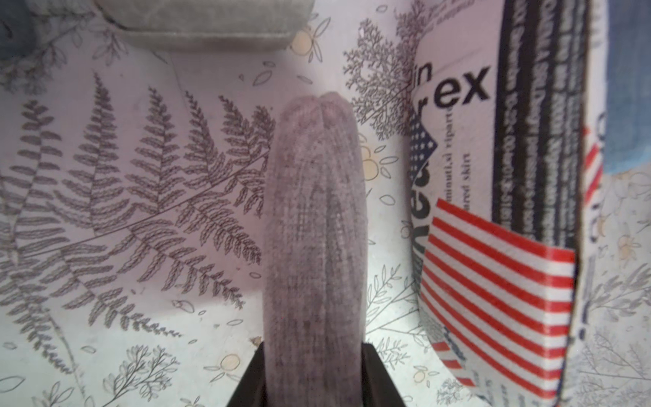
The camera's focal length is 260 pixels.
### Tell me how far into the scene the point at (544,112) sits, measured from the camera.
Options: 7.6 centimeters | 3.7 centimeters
7.6 centimeters

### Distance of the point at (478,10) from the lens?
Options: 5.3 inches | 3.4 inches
3.4 inches

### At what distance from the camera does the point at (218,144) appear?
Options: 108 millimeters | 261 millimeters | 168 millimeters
108 millimeters

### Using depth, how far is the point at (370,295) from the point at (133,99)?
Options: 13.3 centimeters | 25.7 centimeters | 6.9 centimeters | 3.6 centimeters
13.3 centimeters

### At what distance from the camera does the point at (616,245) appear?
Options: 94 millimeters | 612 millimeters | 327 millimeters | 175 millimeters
175 millimeters

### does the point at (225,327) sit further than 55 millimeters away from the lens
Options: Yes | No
Yes

